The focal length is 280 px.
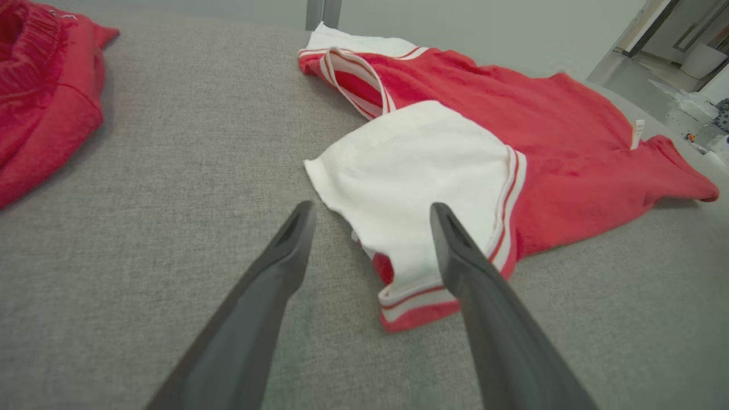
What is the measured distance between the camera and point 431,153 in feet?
0.536

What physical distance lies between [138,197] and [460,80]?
0.995 ft

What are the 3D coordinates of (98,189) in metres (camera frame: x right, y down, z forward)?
(-0.132, -0.003, 0.134)

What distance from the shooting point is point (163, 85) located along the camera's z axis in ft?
0.636

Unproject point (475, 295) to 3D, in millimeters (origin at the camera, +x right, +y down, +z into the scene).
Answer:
(29, 26, 73)

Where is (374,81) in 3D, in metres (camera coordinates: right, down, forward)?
(0.007, -0.078, 0.189)

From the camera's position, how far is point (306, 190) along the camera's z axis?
6.42 inches

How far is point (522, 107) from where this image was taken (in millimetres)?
301

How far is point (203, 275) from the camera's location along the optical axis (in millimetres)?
123

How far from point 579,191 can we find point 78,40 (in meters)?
0.347

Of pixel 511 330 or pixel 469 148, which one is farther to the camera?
pixel 469 148

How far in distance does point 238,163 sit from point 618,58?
4.144 metres

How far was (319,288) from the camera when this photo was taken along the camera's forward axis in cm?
13.2

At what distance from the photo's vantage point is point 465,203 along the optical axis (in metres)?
0.150

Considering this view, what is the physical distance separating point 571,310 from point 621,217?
0.364 feet

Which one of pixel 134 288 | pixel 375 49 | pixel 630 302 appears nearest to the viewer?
pixel 134 288

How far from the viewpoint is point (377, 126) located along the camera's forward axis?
0.173 meters

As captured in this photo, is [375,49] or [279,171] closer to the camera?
[279,171]

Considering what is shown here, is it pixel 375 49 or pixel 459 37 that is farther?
pixel 459 37

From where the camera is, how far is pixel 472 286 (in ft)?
0.244

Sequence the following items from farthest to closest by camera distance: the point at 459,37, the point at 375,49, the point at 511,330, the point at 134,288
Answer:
the point at 459,37, the point at 375,49, the point at 134,288, the point at 511,330

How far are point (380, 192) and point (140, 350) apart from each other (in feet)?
0.405

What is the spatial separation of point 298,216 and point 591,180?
24.6 centimetres
